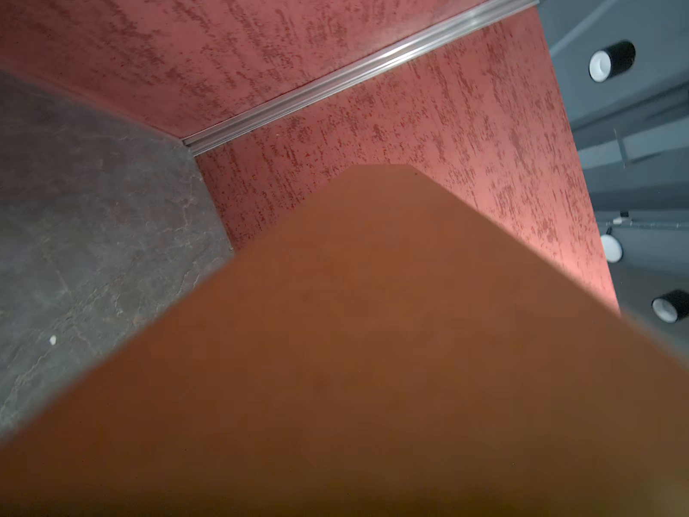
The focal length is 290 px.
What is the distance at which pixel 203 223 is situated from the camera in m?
0.656

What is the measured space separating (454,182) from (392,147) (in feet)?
0.620

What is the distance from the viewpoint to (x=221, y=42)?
1.558 ft

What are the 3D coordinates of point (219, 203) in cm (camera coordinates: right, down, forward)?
(-32.6, -13.5, 80.0)

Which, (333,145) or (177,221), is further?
(333,145)

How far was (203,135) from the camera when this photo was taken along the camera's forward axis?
2.459ft

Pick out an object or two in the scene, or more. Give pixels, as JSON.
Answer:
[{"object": "cardboard", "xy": [383, 358]}]

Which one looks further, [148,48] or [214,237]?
[214,237]

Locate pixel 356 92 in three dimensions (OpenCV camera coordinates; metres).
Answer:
(0.035, -0.400, 0.748)

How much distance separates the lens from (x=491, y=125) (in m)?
0.744

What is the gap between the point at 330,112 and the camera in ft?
2.484

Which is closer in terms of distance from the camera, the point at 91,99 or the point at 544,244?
the point at 91,99

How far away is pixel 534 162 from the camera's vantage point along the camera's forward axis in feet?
2.462

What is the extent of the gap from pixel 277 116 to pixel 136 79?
12.60 inches

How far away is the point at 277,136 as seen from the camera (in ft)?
2.526

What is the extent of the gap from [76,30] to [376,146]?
0.561 meters

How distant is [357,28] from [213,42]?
27.6cm

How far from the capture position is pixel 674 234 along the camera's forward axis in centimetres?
196.0
